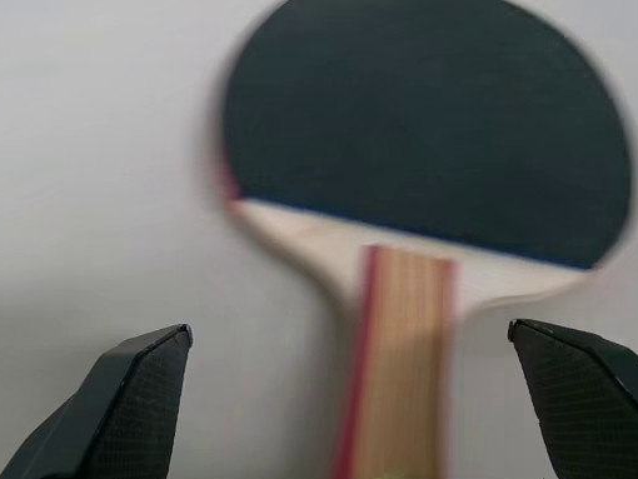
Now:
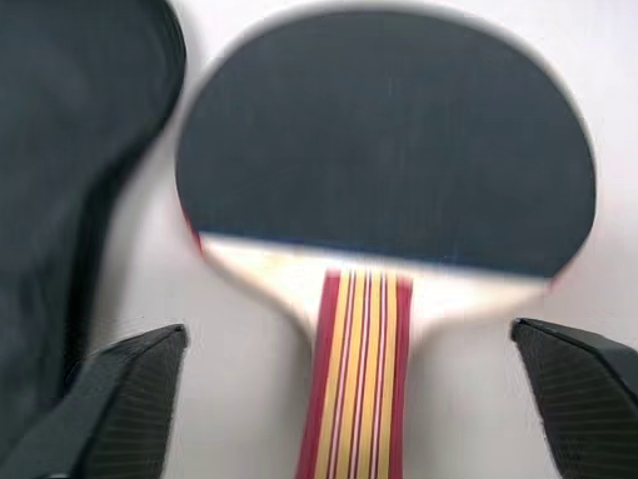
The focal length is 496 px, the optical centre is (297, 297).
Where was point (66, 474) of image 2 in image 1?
on the gripper
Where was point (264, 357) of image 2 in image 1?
out of view
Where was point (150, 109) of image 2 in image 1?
out of view
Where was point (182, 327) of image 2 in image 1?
on the gripper
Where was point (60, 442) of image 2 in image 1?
on the gripper
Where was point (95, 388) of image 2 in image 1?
on the gripper
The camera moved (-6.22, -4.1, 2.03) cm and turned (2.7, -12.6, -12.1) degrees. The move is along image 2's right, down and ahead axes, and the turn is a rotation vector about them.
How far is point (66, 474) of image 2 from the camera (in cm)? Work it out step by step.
In image 1: it moves with the camera, so can't triangulate
Depth ≈ 5.8 cm
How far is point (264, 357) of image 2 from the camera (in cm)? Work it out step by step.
In image 1: out of view, so can't triangulate
Depth ≈ 14.9 cm
